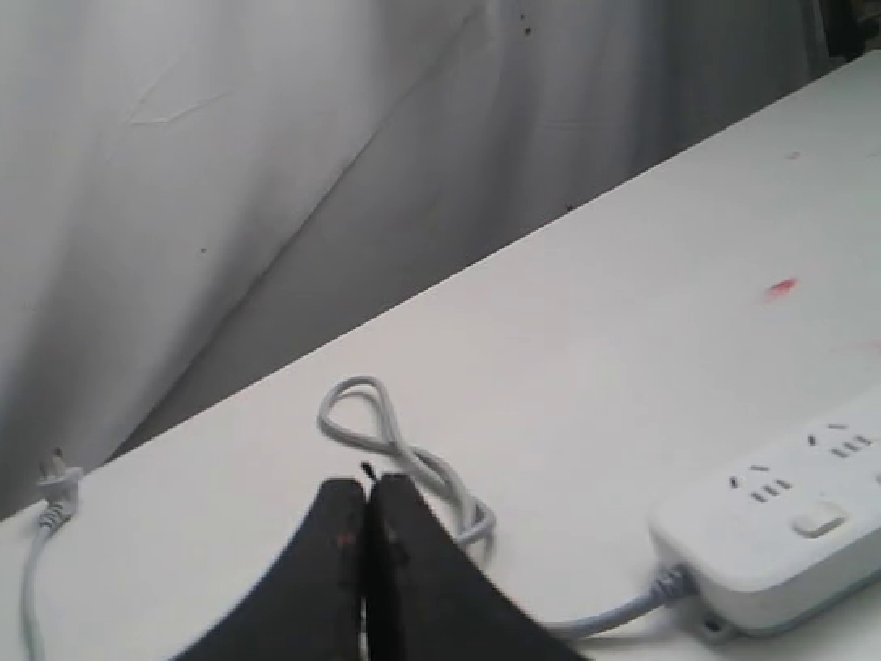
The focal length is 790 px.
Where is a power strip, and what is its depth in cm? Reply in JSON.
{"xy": [799, 541], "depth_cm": 30.6}
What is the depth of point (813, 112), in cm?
83.1
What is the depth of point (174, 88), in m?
0.913
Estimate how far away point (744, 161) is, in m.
0.783
